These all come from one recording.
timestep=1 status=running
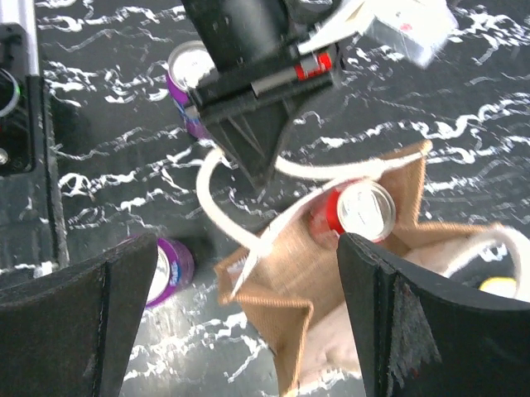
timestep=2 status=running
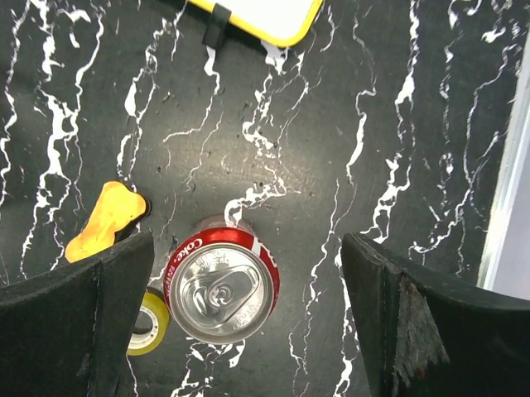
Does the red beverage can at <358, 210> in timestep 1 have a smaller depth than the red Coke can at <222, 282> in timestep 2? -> no
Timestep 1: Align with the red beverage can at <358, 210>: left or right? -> right
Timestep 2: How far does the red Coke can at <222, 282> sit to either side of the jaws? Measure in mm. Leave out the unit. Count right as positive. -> -14
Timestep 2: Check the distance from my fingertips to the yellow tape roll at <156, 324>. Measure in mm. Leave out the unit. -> 162
